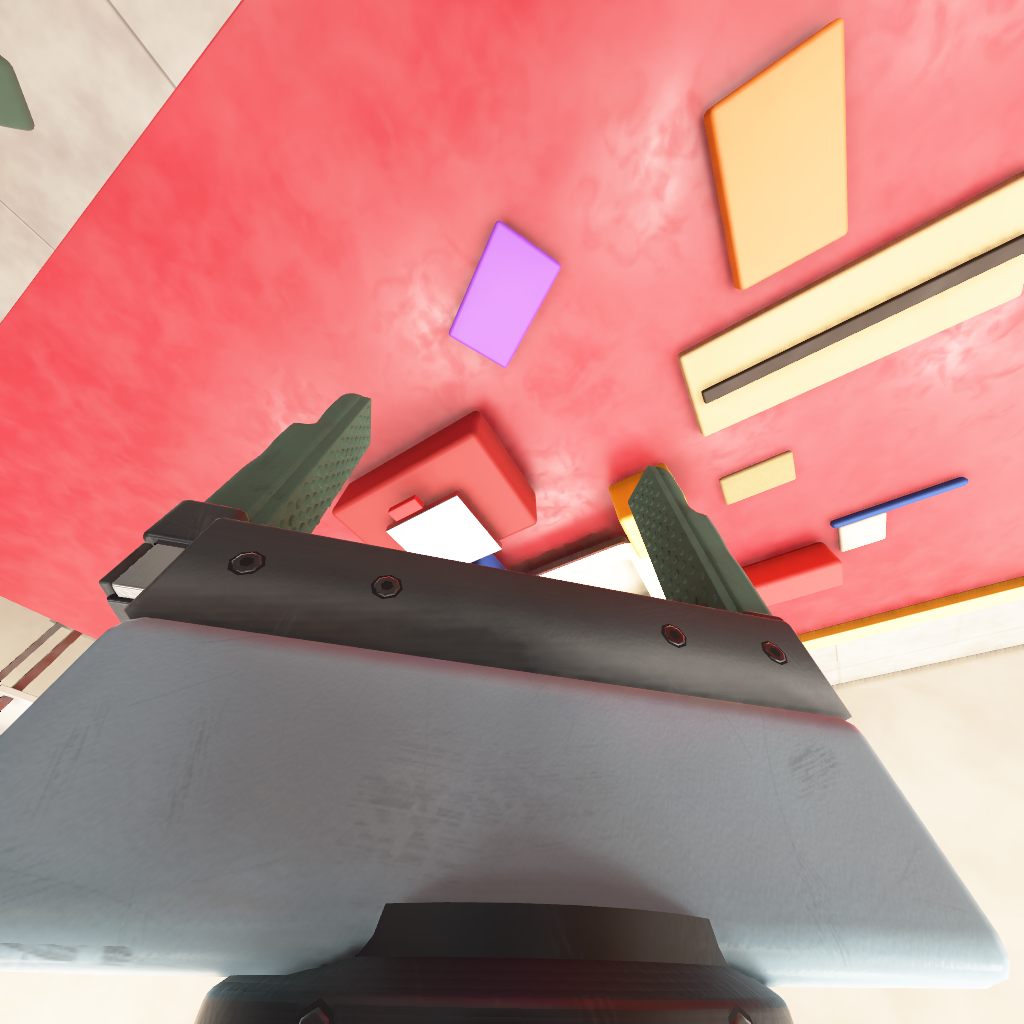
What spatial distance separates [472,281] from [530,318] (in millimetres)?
65

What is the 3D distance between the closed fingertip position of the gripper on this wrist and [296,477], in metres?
0.080

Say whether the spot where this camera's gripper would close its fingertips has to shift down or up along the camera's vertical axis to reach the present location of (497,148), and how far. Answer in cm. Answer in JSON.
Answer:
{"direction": "up", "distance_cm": 27.9}

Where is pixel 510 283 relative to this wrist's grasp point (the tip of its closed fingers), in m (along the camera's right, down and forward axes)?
(-0.001, -0.196, 0.204)

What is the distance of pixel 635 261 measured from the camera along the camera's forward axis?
0.356m

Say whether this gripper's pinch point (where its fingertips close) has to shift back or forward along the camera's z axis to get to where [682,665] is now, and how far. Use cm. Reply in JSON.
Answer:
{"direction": "back", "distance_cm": 8.9}

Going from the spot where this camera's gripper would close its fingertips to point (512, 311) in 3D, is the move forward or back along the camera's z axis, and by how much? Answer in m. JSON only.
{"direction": "forward", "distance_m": 0.219}

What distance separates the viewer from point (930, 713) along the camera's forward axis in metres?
2.188

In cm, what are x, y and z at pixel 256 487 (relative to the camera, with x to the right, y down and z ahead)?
(-5.9, -0.6, 8.5)

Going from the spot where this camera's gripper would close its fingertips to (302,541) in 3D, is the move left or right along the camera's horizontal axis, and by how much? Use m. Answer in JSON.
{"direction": "left", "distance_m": 0.035}

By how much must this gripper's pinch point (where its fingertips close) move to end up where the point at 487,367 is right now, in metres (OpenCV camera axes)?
(-0.027, -0.140, 0.267)

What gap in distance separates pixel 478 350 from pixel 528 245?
0.340 ft

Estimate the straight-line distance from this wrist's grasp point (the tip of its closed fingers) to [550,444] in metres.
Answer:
0.336

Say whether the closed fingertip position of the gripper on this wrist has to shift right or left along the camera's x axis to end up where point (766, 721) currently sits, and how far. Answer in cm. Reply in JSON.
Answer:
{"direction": "right", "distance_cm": 3.9}

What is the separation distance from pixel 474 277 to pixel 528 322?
65 millimetres

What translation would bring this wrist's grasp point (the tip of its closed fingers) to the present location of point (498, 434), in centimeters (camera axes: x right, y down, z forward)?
(-1.7, -7.5, 31.8)

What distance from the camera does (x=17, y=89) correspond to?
14.2 centimetres

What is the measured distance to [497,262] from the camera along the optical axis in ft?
1.131

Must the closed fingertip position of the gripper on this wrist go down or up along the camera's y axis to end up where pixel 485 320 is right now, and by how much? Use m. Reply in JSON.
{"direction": "up", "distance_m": 0.170}

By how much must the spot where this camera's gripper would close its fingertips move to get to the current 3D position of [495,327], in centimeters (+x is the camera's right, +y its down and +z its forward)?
(-1.7, -16.5, 22.8)
